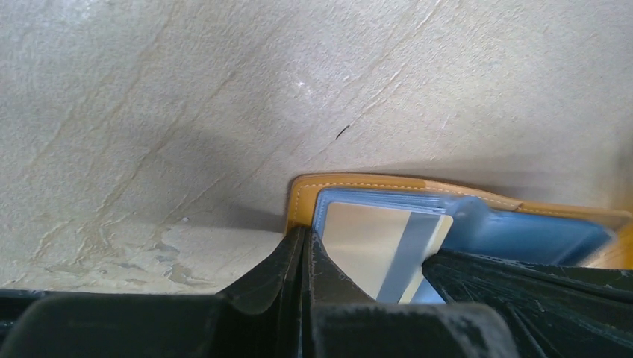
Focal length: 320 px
the depth at the spot at pixel (416, 86)?
115 mm

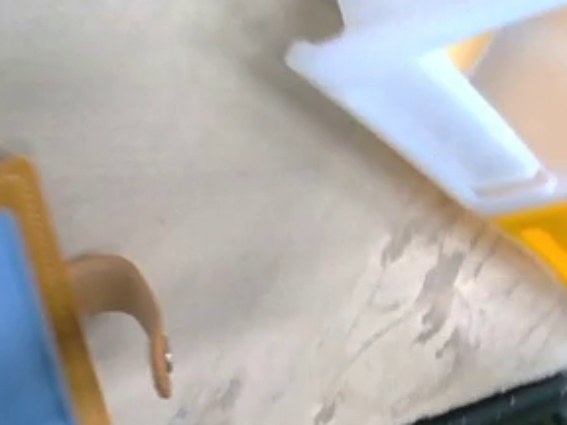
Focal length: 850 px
the depth at the spot at pixel (46, 69)?
193 mm

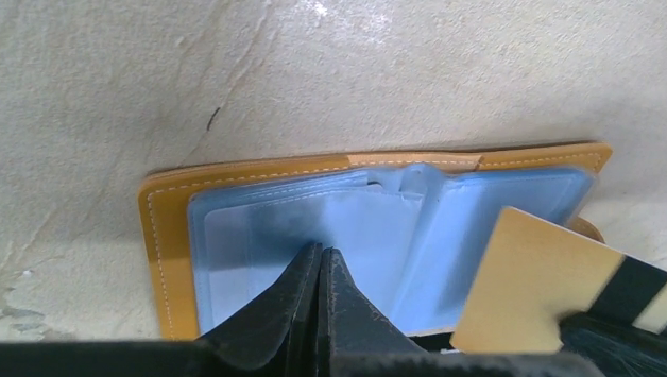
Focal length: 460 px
the depth at the spot at pixel (216, 155)?
120 mm

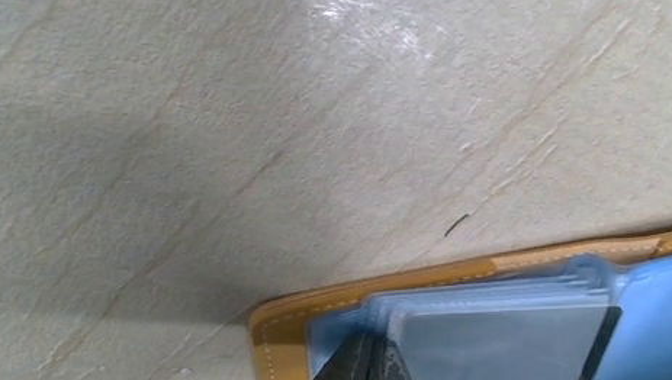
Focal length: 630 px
the depth at the spot at pixel (238, 269)?
129 mm

